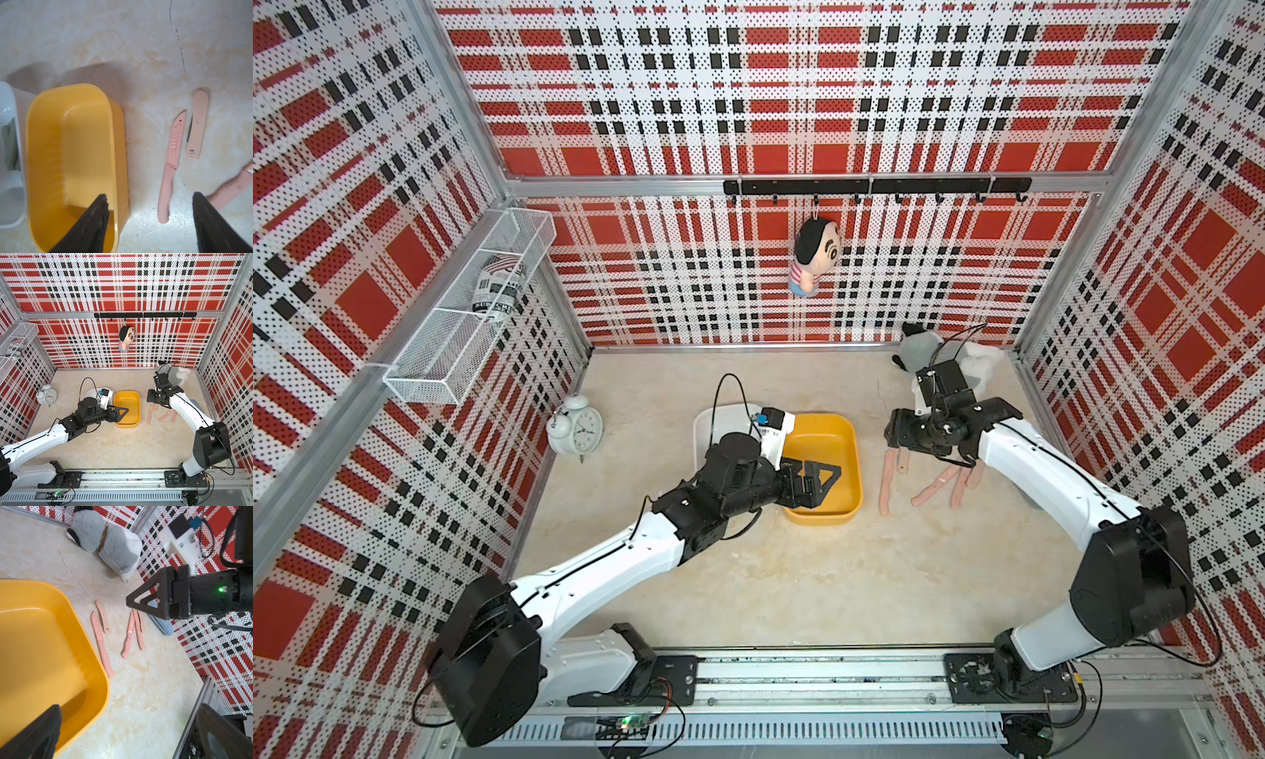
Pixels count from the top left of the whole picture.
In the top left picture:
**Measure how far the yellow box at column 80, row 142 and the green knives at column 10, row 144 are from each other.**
Roughly 18.6 centimetres.

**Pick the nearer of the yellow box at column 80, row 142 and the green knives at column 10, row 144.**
The yellow box.

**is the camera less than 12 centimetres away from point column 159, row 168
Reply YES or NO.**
NO.

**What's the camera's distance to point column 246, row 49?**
Roughly 18.7 centimetres.

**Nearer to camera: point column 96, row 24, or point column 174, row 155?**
Point column 174, row 155.

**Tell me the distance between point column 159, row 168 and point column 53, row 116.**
Roughly 22.6 centimetres.

